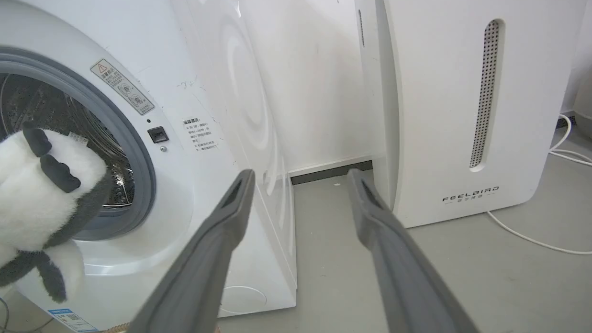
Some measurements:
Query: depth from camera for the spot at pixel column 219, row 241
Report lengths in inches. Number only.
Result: 3.0
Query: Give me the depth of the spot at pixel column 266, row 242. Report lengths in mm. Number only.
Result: 426
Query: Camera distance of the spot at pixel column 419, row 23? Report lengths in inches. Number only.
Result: 15.1
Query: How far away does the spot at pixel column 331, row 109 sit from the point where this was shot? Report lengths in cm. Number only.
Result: 83.8
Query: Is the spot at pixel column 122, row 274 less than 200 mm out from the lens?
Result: no
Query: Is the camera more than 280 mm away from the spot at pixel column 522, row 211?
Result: yes
